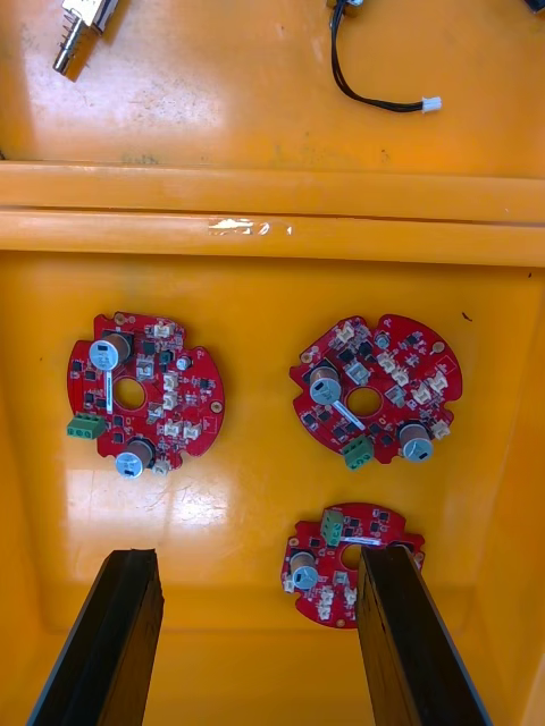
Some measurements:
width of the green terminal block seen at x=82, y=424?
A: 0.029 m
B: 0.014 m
B
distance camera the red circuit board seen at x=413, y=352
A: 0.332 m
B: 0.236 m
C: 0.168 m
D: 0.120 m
B
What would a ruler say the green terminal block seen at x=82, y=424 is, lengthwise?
0.020 m.
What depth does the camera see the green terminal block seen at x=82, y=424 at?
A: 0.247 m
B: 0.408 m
A
